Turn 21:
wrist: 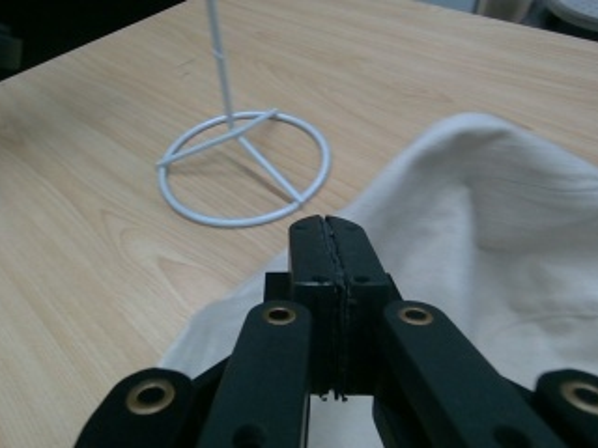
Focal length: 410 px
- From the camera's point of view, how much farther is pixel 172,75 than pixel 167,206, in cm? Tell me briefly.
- Just about 12.9 cm.
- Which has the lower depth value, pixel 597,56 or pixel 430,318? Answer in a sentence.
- Pixel 430,318 is closest.
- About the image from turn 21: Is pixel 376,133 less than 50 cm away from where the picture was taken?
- Yes.
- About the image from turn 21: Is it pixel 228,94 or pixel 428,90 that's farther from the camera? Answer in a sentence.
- I'd go with pixel 428,90.
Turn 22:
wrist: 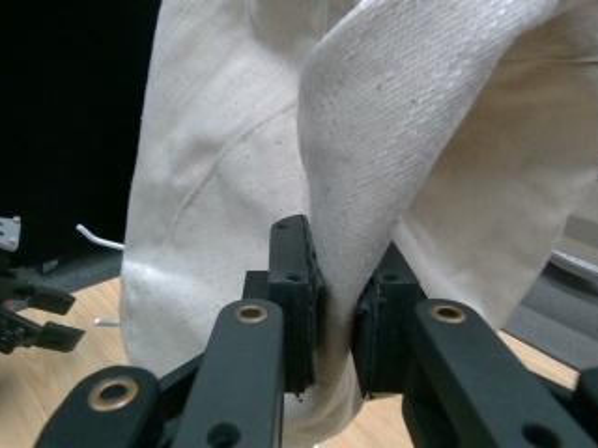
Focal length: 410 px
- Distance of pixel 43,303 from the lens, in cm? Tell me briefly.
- Looks like 41.1 cm.
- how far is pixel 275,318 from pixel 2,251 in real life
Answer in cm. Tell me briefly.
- Around 35.7 cm, point to point.
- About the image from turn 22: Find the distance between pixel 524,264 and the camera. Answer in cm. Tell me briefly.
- Estimated at 15.7 cm.
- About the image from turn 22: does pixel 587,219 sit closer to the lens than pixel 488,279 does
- No.
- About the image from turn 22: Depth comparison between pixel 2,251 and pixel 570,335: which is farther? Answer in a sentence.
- Pixel 570,335 lies farther out.
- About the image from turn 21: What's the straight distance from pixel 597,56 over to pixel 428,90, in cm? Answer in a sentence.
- It comes to 18.1 cm.
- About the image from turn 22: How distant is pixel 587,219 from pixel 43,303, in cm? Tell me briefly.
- Approximately 142.4 cm.
